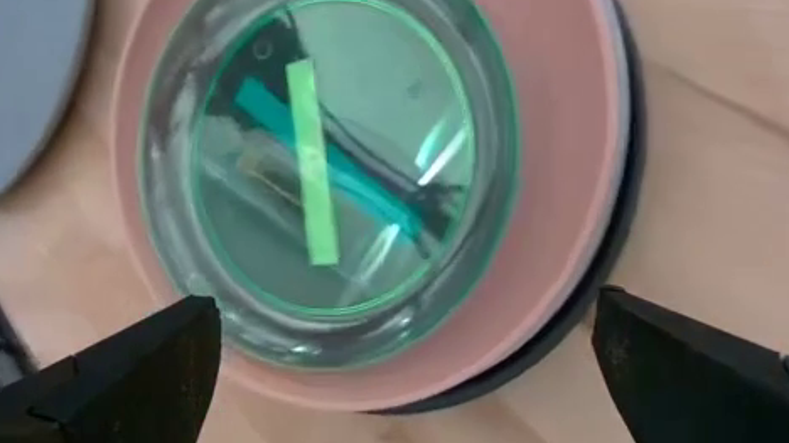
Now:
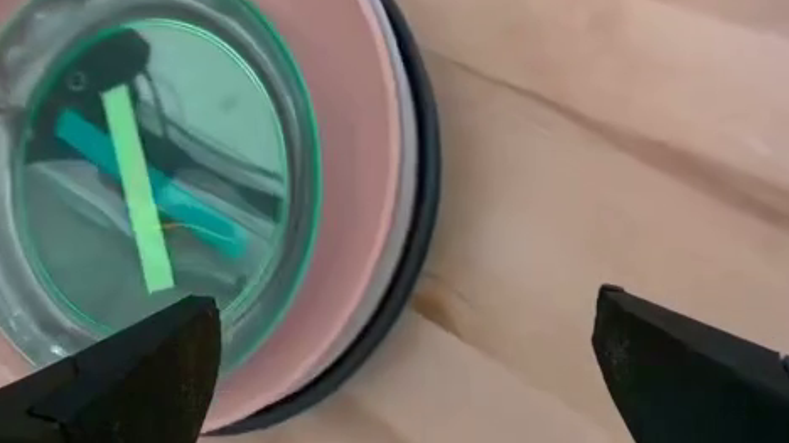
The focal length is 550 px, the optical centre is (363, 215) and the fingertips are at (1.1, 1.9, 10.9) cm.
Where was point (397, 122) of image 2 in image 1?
[611, 133]
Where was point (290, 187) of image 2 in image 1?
[476, 184]
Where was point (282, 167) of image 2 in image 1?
[468, 160]
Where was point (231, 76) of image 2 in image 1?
[425, 63]
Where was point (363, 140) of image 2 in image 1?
[569, 147]
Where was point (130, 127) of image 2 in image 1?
[311, 101]
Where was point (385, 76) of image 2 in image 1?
[608, 87]
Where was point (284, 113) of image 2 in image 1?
[478, 106]
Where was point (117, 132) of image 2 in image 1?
[297, 104]
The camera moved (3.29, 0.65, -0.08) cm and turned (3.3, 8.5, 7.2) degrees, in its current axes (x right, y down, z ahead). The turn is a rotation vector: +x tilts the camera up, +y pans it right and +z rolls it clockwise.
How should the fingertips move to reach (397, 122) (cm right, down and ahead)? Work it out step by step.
Match in image 1: (611, 133)
Lens distortion: small
Without the rotation = (611, 133) rotated by (-3.3, -8.5, -7.2) degrees = (508, 145)
Parallax in x = 508 − 397 = 111 px
Pixels from centre = 508 − 363 = 145 px
Depth = (focal length × move right − pixels from centre × move ahead) / parallax = (550 × 3.29 − 145 × (-0.08)) / 111 = (1809.5 − (-11.6)) / 111 = 1821.1 / 111 = 16.4 cm
Right of the camera = (x − centre x) × depth / focal length = (397 − 363) × 16.4 / 550 = 1.0 cm
Down from the camera = (y − centre y) × depth / focal length = (122 − 215) × 16.4 / 550 = -2.8 cm
Offset = (right, down, depth) − fingertips = (1.0, -2.8, 16.4) − (1.1, 1.9, 10.9) = (-0.1, -4.7, 5.5) cm
Is that point where the fingertips would close? no
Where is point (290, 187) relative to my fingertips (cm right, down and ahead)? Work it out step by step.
Match in image 1: (476, 184)
Lens distortion: small
Without the rotation = (476, 184) rotated by (-3.3, -8.5, -7.2) degrees = (390, 207)
Parallax in x = 390 − 290 = 100 px
Pixels from centre = 390 − 363 = 27 px
Depth = (focal length × move right − pixels from centre × move ahead) / parallax = (550 × 3.29 − 27 × (-0.08)) / 100 = (1809.5 − (-2.16)) / 100 = 1811.66 / 100 = 18.1 cm
Right of the camera = (x − centre x) × depth / focal length = (290 − 363) × 18.1 / 550 = -2.4 cm
Down from the camera = (y − centre y) × depth / focal length = (187 − 215) × 18.1 / 550 = -0.9 cm
Offset = (right, down, depth) − fingertips = (-2.4, -0.9, 18.1) − (1.1, 1.9, 10.9) = (-3.5, -2.8, 7.2) cm
Is that point where the fingertips would close? no
